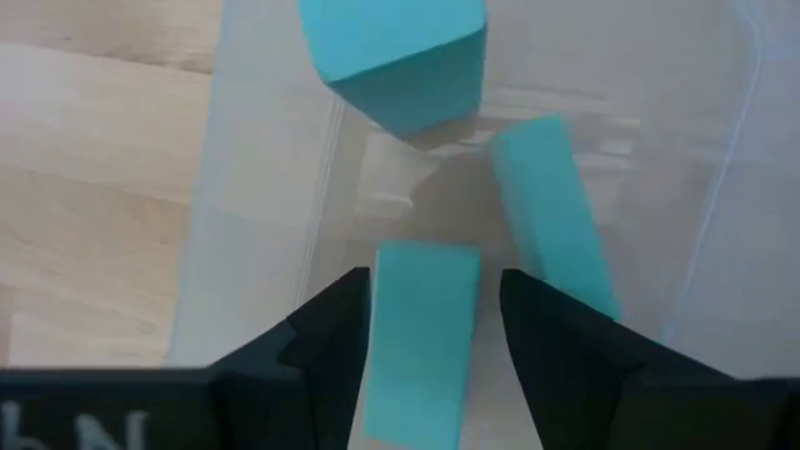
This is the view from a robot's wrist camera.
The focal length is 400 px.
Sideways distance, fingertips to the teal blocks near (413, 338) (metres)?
0.007 m left
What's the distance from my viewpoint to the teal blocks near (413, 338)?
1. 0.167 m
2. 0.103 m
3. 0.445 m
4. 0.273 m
2
